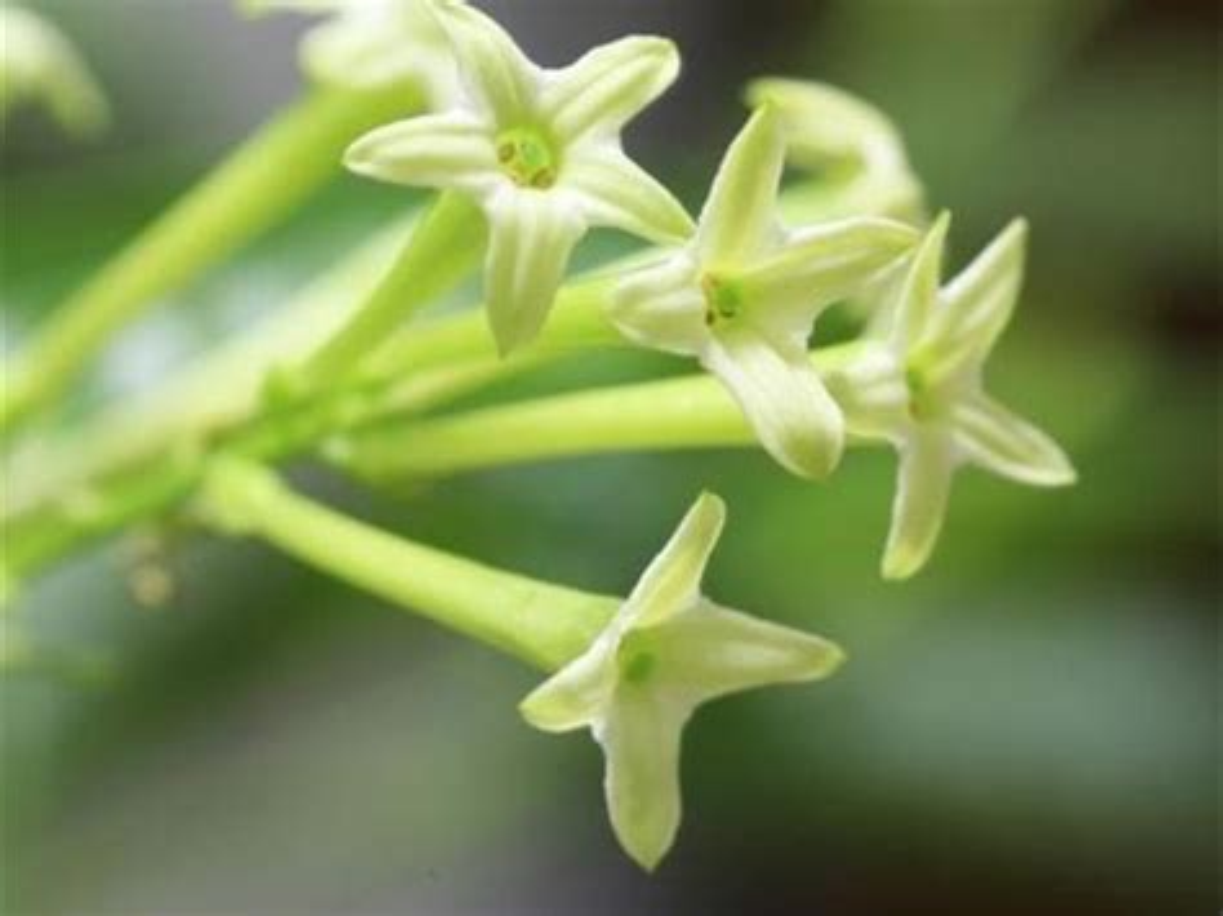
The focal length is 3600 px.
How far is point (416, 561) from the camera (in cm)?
11.7
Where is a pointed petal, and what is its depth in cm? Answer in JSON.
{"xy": [736, 654], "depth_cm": 11.1}
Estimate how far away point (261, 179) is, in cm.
13.4
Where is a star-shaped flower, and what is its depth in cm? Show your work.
Position in the image: (666, 679)
Edge pixels: (612, 826), (723, 507)
Apparent span = √((723 - 612)² + (826 - 507)²) = 338 px
True span ≈ 1.0 cm
Distance from the camera = focal length × true span / apparent span = 3600 × 1.0 / 338 = 10.7 cm
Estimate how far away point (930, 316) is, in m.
0.117
